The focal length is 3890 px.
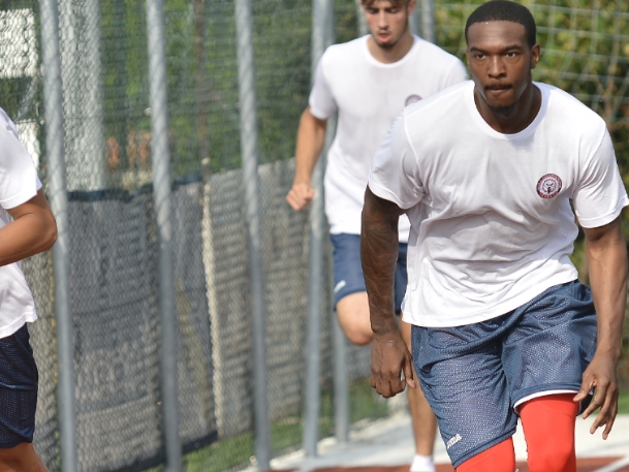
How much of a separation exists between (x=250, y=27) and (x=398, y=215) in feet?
30.1

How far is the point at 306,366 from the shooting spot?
22.5 meters

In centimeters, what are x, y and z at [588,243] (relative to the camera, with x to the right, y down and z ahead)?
(83, 2, 1180)

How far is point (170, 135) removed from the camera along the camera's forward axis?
19763 millimetres

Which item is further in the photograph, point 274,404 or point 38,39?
point 274,404

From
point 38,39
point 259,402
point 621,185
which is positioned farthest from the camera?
point 259,402

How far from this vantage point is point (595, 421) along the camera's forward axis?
11.4 m

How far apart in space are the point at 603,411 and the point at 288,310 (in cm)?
1113

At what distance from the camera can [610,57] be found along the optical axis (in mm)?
26553

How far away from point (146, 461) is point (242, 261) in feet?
8.21

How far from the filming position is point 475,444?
11973 millimetres

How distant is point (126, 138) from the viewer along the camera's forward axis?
1905 cm

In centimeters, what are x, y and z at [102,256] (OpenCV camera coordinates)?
(-99, 10, 1825)

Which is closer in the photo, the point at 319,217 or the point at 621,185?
the point at 621,185

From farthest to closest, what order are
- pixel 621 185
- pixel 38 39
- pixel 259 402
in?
1. pixel 259 402
2. pixel 38 39
3. pixel 621 185

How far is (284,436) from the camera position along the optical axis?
22.3 metres

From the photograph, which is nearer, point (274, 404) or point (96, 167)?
point (96, 167)

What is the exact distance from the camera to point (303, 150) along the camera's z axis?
18.0 m

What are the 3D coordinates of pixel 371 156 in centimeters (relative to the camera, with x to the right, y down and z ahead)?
(26, -37, 1794)

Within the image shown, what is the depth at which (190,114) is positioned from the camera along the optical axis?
66.7 ft

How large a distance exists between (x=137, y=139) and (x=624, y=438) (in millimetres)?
4173

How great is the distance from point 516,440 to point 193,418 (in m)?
3.55

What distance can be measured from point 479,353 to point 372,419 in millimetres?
12251
